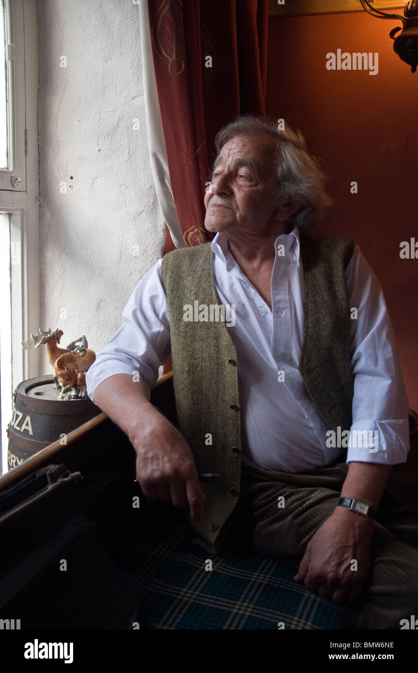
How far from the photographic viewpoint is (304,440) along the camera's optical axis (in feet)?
4.39

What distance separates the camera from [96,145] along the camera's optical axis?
1.80 metres

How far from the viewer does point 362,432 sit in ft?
4.15

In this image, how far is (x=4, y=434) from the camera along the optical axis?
184cm

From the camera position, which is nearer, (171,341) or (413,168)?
(171,341)

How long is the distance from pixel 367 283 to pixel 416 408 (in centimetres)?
97

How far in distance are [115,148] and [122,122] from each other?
0.09 metres

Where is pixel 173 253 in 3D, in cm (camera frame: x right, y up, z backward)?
(-10, 24, -149)

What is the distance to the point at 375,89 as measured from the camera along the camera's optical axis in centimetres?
202

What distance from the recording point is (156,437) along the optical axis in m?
1.13

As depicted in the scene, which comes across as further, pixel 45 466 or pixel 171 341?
pixel 171 341

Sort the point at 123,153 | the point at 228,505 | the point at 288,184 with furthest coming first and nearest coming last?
the point at 123,153 > the point at 288,184 > the point at 228,505

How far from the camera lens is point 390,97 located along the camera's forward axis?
200 centimetres

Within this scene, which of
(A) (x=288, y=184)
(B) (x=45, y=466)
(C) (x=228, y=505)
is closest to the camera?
(B) (x=45, y=466)

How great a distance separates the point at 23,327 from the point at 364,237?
1363mm

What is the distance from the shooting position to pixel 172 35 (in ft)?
5.08

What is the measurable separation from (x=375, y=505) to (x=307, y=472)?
20 centimetres

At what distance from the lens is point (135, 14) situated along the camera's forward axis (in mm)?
1705

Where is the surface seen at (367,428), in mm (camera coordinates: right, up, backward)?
(382, -221, -1265)

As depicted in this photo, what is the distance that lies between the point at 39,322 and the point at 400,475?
1324 millimetres

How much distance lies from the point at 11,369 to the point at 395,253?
60.2 inches

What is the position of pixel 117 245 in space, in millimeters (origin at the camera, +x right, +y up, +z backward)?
(-317, 316, -1823)

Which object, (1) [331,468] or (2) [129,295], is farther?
(2) [129,295]
